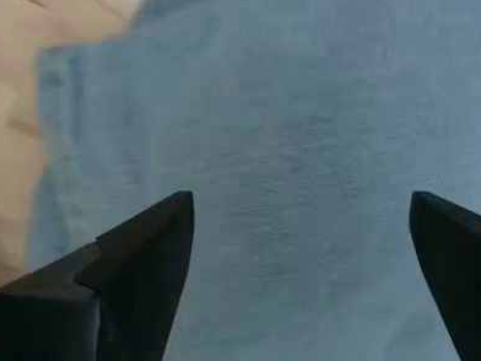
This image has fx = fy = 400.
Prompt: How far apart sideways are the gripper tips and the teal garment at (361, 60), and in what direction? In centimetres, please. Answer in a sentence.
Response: The sideways correction needed to align the end effector with the teal garment at (361, 60) is 4.2 centimetres to the right.

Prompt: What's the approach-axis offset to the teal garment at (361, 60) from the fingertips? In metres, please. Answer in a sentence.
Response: Counting only the direction the gripper points, the teal garment at (361, 60) is ahead of the jaw tips by 0.120 metres.

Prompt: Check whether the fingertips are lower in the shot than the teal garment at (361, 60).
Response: Yes.

